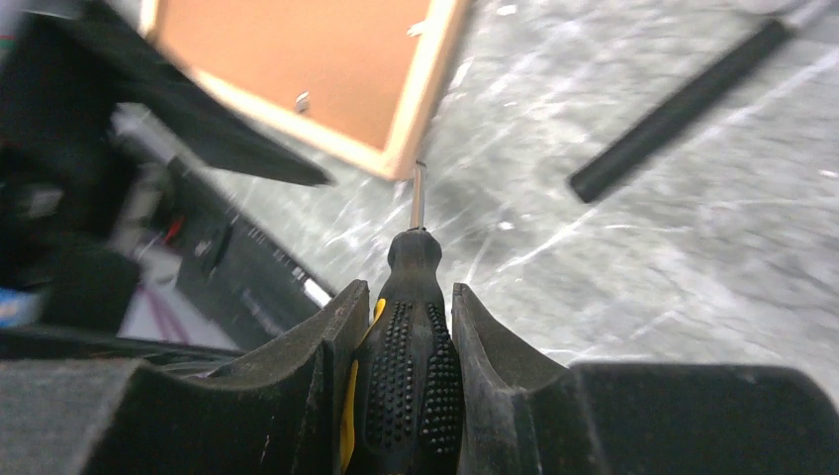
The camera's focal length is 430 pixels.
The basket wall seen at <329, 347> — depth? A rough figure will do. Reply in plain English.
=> I can't find the basket wall in this picture.
